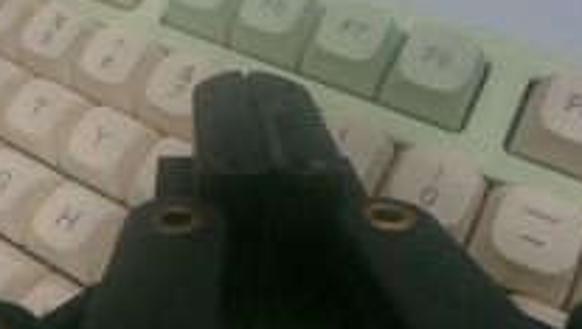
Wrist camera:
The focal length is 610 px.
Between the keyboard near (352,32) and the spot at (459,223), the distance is 4.6 centimeters.
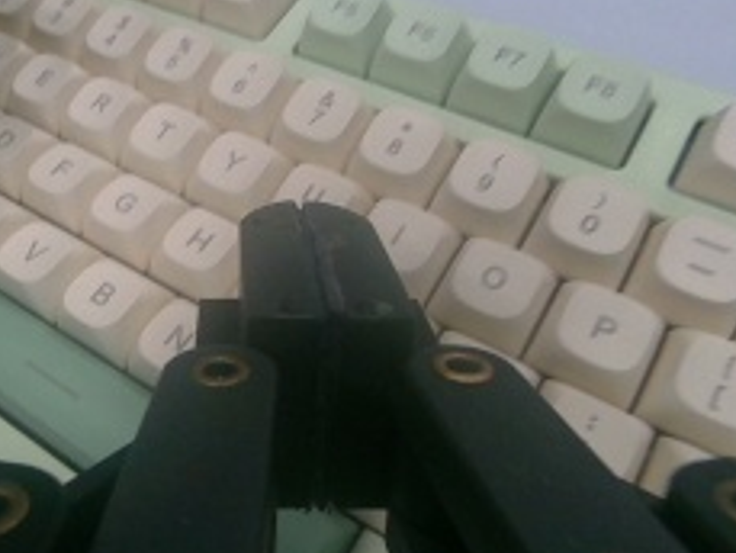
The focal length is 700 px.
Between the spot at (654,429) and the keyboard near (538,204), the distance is 4.3 centimeters.
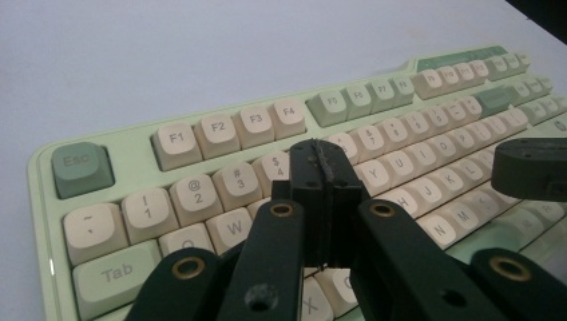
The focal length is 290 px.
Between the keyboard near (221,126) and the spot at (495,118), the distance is 18.6 centimeters.
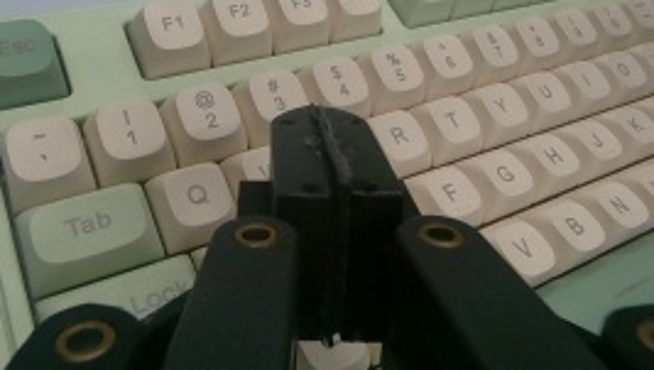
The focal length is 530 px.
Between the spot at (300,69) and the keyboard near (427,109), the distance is 3.7 centimeters.
